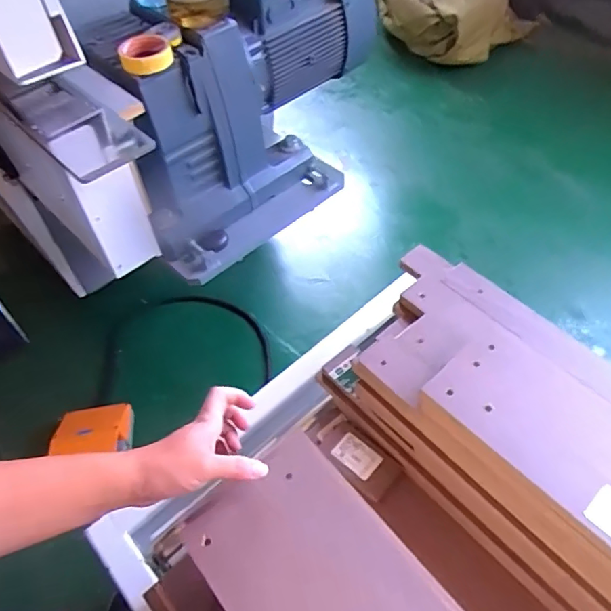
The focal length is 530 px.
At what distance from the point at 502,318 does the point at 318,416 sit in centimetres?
33.3

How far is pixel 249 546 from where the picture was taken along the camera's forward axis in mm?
486

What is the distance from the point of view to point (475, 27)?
251.5 cm

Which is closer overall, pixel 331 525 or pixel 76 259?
pixel 331 525

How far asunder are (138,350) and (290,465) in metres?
1.42

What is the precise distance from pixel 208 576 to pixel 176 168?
0.82m

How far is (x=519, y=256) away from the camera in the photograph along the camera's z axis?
86.28 inches

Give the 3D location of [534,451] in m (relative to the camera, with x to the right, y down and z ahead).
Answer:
(0.231, 0.147, 0.531)

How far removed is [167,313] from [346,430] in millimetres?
1188

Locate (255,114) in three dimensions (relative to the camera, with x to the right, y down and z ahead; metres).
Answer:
(-0.115, -0.441, 1.216)

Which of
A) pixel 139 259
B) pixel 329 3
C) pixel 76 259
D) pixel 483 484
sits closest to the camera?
pixel 483 484

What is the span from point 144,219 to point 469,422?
72.8 cm

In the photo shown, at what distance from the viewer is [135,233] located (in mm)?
1020

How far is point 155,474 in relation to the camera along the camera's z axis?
46.4cm

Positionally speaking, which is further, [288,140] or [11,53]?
[288,140]

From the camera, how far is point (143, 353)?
182.7 centimetres

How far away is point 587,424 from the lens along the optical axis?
56.0 cm

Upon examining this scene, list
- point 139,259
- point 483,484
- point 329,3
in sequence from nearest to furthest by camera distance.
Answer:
point 483,484
point 139,259
point 329,3

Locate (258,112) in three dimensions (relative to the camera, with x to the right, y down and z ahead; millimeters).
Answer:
(-109, -446, 1211)

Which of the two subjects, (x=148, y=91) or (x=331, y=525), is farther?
(x=148, y=91)

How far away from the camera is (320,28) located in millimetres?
1199

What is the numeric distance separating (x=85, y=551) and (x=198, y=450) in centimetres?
75.5

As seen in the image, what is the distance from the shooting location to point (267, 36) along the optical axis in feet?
3.70
